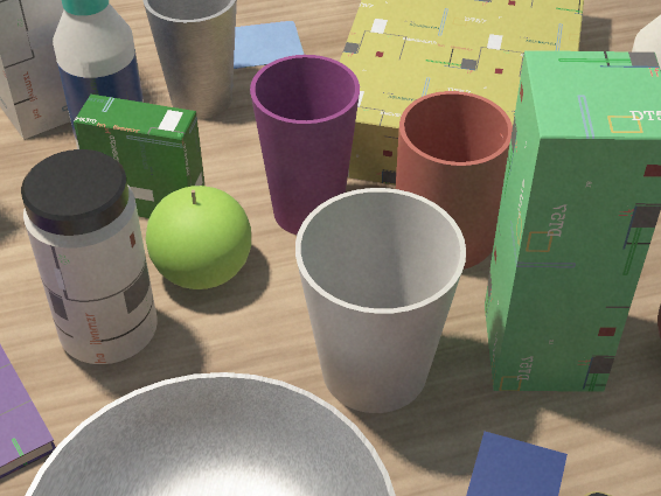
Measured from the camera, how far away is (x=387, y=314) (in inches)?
21.36

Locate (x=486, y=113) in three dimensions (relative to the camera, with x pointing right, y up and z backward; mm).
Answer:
(99, 86, -682)

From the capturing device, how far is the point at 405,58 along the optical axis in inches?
30.38

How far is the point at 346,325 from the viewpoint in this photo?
21.98 inches

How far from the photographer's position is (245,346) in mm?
664

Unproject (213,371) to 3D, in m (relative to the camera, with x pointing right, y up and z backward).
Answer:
(-0.071, -0.074, -0.651)

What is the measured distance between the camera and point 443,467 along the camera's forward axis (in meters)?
0.605

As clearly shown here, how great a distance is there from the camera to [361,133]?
73.2 cm

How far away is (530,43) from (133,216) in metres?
0.345

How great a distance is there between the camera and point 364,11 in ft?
2.663

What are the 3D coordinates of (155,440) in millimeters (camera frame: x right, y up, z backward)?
(-96, -106, -596)

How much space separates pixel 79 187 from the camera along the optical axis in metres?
0.575

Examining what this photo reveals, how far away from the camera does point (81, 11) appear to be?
0.691 metres
